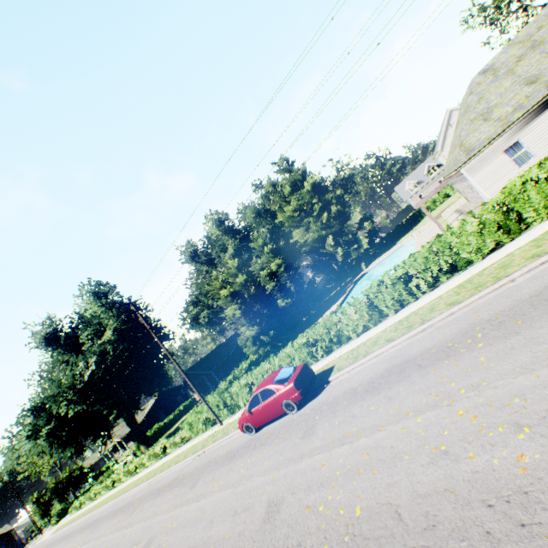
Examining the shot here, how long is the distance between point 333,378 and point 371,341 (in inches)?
93.3

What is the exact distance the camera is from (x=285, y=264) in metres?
44.1

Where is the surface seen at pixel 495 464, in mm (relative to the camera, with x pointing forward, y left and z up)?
(4078, -3294, -2836)

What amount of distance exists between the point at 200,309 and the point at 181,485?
131 ft

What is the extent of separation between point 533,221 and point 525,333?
7148mm

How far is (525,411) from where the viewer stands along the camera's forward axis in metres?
4.45

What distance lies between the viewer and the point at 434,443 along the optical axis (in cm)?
520

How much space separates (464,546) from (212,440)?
17.4 metres

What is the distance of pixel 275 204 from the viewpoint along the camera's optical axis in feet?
162

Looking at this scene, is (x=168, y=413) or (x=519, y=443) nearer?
(x=519, y=443)

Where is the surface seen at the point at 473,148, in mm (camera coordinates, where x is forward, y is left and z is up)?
(17734, -12885, 8119)

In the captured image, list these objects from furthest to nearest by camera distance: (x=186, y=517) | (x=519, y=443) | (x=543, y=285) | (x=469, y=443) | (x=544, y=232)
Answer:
(x=186, y=517) → (x=544, y=232) → (x=543, y=285) → (x=469, y=443) → (x=519, y=443)

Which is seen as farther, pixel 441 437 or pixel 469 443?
pixel 441 437

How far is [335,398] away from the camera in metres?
10.1

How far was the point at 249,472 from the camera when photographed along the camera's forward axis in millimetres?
9984

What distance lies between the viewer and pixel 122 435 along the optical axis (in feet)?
157

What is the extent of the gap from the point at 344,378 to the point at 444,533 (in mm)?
7500

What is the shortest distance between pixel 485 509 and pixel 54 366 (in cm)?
4498

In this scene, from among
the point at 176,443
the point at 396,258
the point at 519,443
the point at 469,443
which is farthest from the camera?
the point at 396,258

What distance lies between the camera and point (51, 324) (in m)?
37.1

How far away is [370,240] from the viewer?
4794 cm

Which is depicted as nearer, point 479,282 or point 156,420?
point 479,282

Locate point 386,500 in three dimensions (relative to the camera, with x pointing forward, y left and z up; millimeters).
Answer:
(4879, -2005, -4033)
